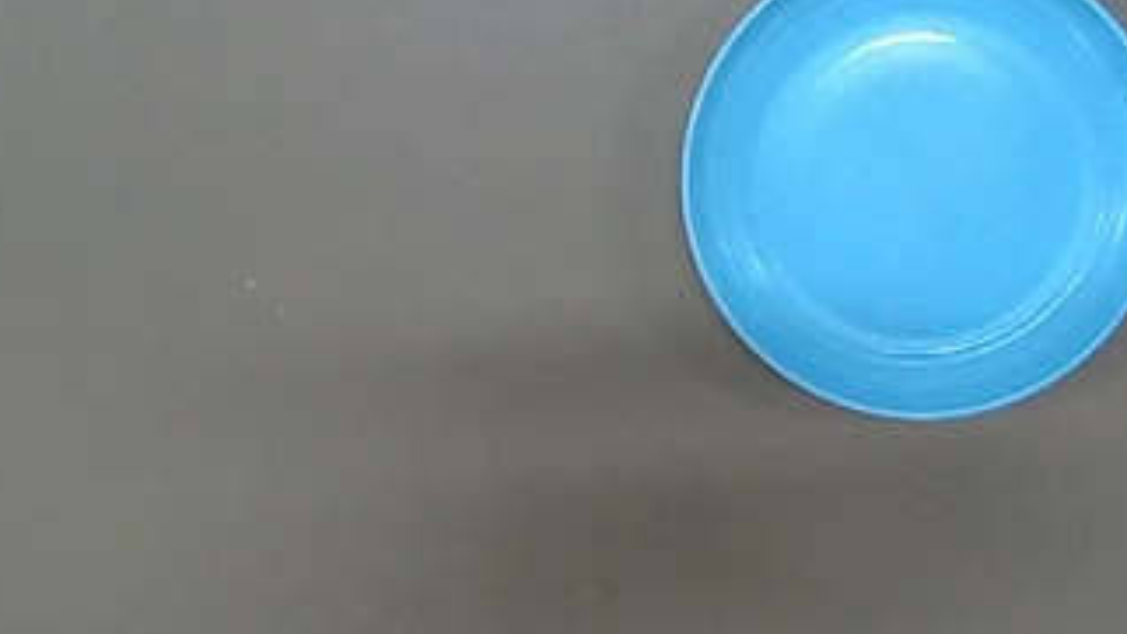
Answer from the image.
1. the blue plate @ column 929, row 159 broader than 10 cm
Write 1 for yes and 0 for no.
1
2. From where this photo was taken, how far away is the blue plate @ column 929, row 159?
56.6 cm.
